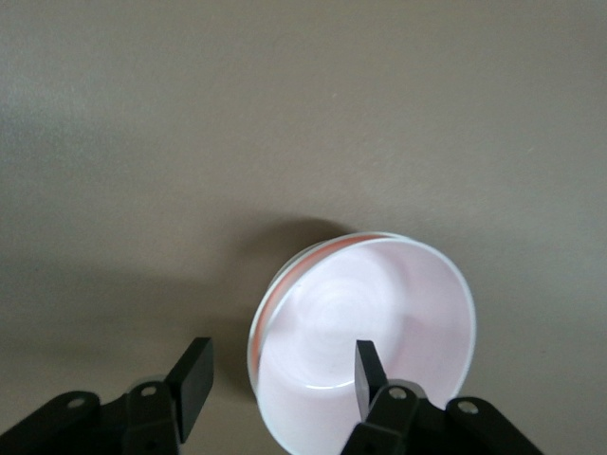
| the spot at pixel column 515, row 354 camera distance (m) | 0.257 |
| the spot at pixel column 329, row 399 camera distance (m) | 0.207 |
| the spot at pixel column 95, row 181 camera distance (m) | 0.182 |
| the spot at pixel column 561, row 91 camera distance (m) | 0.239 |
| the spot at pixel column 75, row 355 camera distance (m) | 0.189 |
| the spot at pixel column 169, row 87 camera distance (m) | 0.184 |
